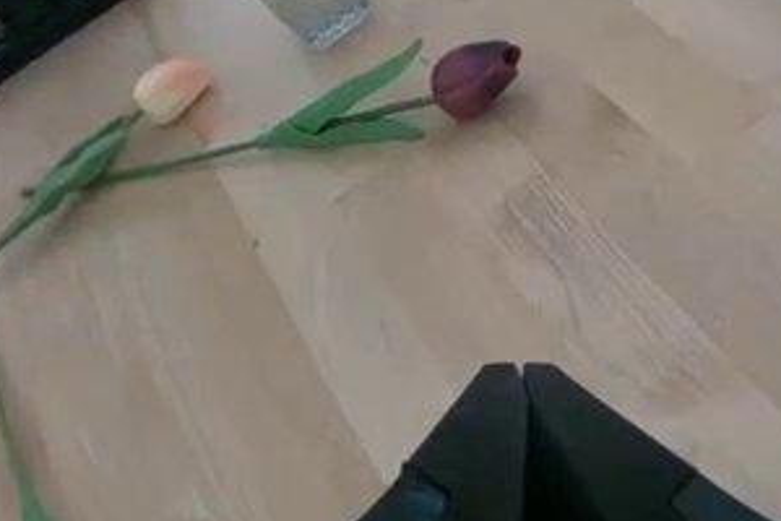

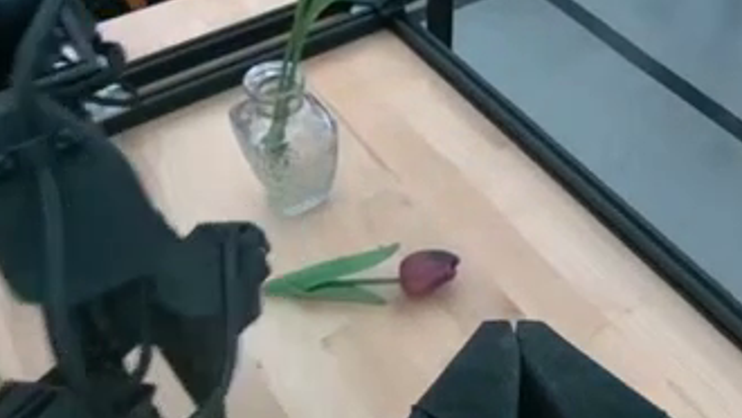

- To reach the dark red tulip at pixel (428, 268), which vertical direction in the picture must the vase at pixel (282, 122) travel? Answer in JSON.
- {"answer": "down"}
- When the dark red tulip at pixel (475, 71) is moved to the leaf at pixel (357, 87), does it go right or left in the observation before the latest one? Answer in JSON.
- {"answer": "left"}
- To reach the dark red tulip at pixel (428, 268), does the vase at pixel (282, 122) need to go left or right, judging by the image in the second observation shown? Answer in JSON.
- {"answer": "right"}
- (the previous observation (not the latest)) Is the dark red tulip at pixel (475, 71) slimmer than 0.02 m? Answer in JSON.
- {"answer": false}
